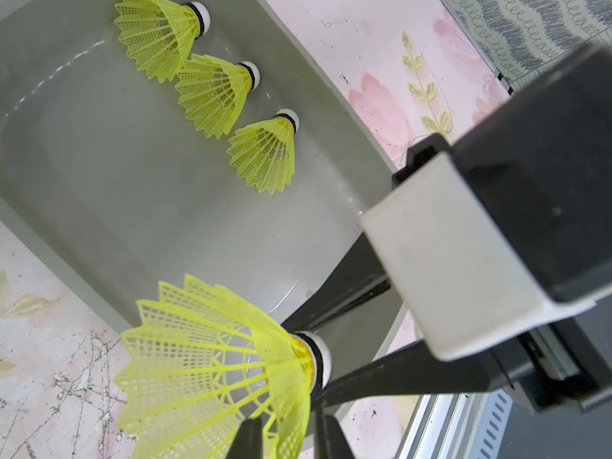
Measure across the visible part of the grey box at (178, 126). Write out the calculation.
True size: about 25.6 cm
Edges: (32, 250), (290, 33)
Size in pixels = sqrt((290 - 32)^2 + (250 - 33)^2) = 337 px
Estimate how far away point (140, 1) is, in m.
0.284
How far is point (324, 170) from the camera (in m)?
0.381
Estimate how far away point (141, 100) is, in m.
0.309
